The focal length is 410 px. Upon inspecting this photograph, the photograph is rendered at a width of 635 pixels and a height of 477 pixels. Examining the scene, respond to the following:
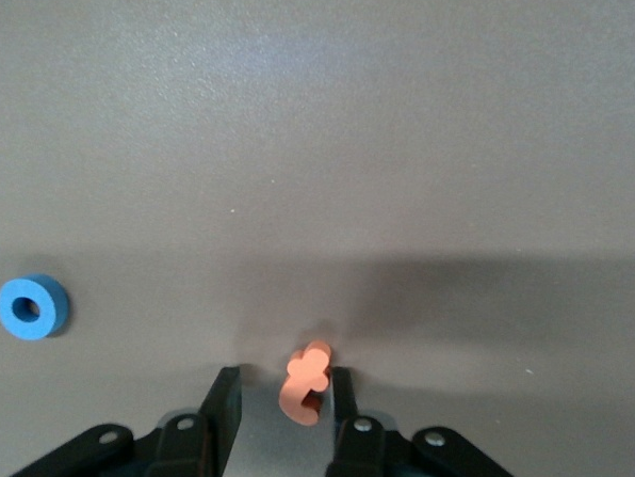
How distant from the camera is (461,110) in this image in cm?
13.9

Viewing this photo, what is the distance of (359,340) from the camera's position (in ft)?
0.51

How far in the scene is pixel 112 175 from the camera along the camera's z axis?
6.10 inches

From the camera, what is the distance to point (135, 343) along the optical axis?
165 millimetres

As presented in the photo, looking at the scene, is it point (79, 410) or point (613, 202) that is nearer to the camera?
point (613, 202)

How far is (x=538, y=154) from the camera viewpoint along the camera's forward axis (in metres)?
0.14

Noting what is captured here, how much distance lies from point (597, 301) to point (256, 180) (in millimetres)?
128

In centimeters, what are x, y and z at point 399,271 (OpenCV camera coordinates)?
(3.0, 1.2, 15.0)

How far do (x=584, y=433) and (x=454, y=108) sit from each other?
0.13 metres

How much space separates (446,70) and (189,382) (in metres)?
0.15

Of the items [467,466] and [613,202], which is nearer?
[467,466]

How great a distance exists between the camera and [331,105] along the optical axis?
143 millimetres

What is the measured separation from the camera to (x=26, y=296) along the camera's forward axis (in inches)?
6.18

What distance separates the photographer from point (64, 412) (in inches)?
6.81

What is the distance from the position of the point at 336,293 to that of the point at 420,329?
0.03m

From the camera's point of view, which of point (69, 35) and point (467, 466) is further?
point (69, 35)

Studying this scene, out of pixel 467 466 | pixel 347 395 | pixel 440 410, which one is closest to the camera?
pixel 467 466

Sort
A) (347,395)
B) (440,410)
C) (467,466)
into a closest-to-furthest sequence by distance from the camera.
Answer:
(467,466) < (347,395) < (440,410)

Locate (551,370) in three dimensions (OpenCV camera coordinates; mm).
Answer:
(86, 48, 149)

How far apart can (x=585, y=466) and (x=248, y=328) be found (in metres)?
0.14

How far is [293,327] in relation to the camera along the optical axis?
6.18 inches

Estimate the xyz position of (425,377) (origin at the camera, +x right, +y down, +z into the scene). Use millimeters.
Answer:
(41, 52, 155)

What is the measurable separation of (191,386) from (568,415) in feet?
0.48
